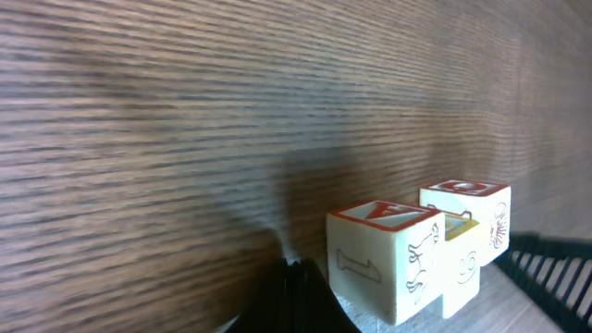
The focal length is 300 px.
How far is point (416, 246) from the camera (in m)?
0.090
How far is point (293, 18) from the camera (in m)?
0.095
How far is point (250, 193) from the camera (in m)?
0.090
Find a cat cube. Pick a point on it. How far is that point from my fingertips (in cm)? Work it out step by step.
Where the fingertips would meet: at (294, 273), depth ≈ 9.5 cm
Cat cube: at (385, 235), depth ≈ 8.7 cm
Forward = object depth − fingertip depth = 8.7 − 9.5 = -0.8 cm
Right of the fingertips ≈ 2.6 cm
Down from the fingertips ≈ -1.4 cm
Straight-line distance = √(forward² + right² + down²) = √((-0.8)² + 2.6² + (-1.4)²) = 3.1 cm
